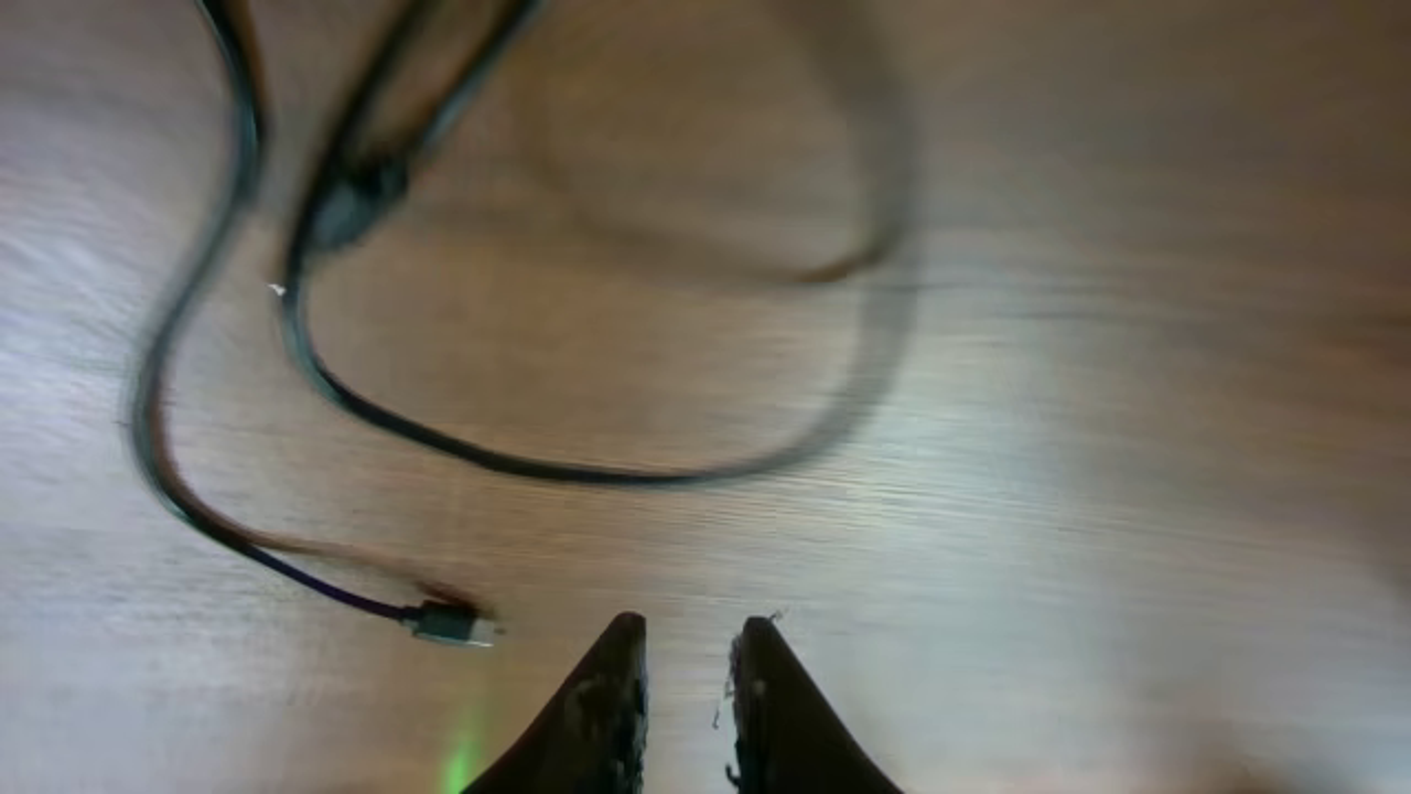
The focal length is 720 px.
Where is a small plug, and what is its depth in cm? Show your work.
Position in the image: (448, 625)
Opposite edges: (404, 617), (494, 630)
Span in the image = √((494 − 404)² + (630 − 617)²) = 91 px
Real span ≈ 2.8 cm
Distance from the camera = focal length × real span ÷ span in the image = 720 × 2.8 ÷ 91 = 22.2 cm
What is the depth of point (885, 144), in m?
0.149
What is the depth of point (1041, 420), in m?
0.203
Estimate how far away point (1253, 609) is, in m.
0.279
